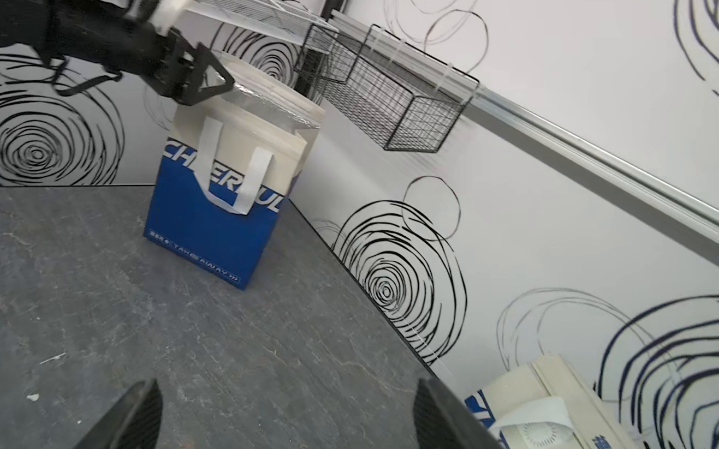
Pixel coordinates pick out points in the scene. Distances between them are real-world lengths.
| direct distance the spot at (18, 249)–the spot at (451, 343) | 72.4 centimeters |
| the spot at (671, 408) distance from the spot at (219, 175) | 65.4 centimeters |
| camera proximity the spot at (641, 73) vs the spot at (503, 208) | The spot at (641, 73) |
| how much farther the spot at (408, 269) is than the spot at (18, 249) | 33.1 centimeters |
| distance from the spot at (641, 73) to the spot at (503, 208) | 23.8 centimeters |
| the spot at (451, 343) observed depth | 73.3 centimeters |
